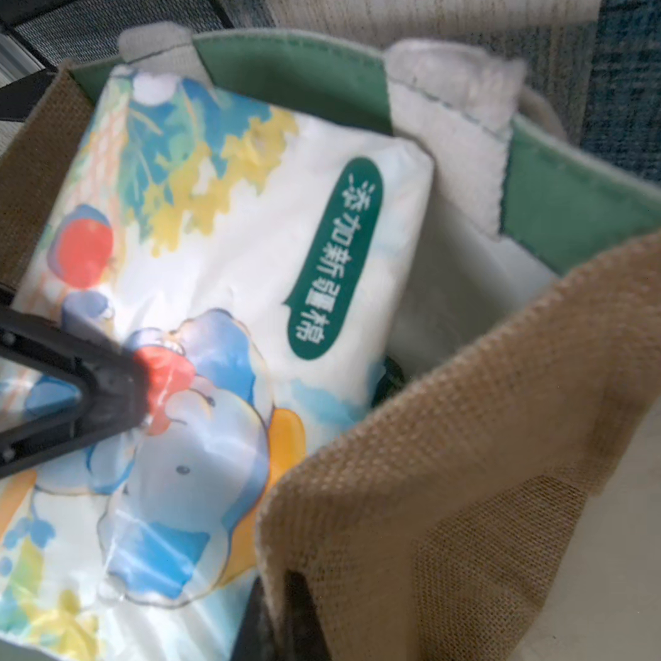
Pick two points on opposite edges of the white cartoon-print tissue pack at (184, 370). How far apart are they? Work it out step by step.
True span ≈ 15.3 cm
Endpoints: (63, 660), (292, 112)
Apparent span = √((292 - 63)² + (660 - 112)²) = 594 px
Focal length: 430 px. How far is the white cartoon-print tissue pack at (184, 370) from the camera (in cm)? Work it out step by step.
Distance = focal length · true span / apparent span = 430 · 15.3 / 594 = 11.1 cm
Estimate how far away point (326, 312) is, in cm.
11.0
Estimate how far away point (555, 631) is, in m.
0.228
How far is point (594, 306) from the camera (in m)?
0.075
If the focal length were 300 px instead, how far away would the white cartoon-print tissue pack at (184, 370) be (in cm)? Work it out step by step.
Distance = focal length · true span / apparent span = 300 · 15.3 / 594 = 7.7 cm
